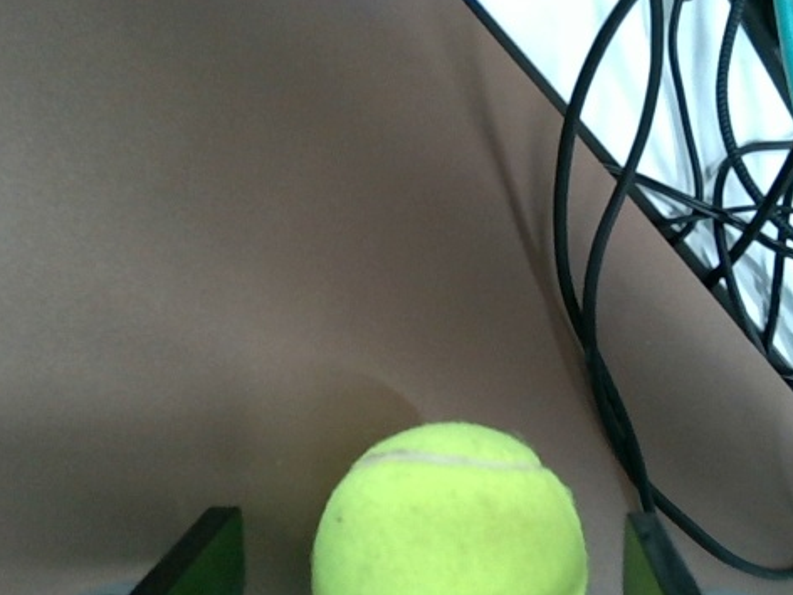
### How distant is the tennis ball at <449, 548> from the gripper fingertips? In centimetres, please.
2.8 cm

